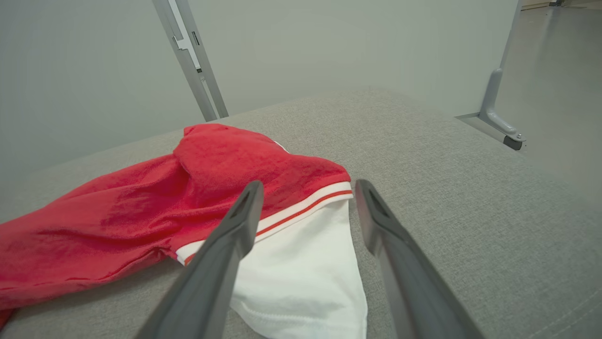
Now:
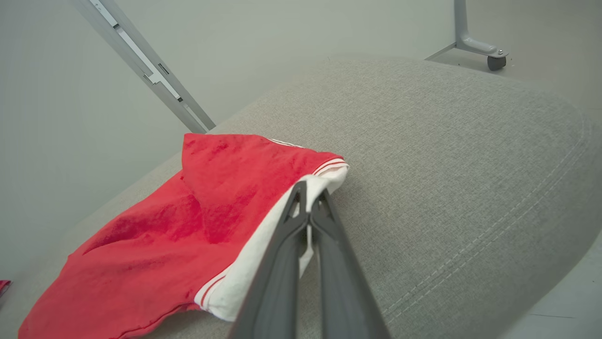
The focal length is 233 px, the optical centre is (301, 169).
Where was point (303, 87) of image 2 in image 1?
[339, 109]
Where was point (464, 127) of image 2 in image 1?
[517, 217]
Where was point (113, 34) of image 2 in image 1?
out of view
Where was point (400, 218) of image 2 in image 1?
hidden
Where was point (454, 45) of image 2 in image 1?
[477, 114]
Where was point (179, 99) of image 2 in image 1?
[199, 69]
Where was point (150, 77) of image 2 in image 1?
[179, 41]
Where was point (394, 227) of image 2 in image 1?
hidden
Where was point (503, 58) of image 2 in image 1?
[520, 142]
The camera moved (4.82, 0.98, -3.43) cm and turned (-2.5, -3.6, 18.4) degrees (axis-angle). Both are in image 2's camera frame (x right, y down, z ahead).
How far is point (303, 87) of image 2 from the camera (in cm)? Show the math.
Same point in image 1: (339, 109)
Lens distortion: small
Corrected for the turn = (339, 109) rotated by (2.5, 3.6, -18.4) degrees = (331, 86)
Parallax in x = 331 - 303 = 28 px
Pixels from centre = 331 - 301 = 30 px
Depth = (focal length × move right - pixels from centre × move ahead) / parallax = (233 × 4.82 - 30 × (-3.43)) / 28 = (1123.06 - (-102.9)) / 28 = 1225.96 / 28 = 43.8 cm
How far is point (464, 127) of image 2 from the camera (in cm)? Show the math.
Same point in image 1: (517, 217)
Lens distortion: too large to triangulate
Depth by eye ≈ 22.4 cm
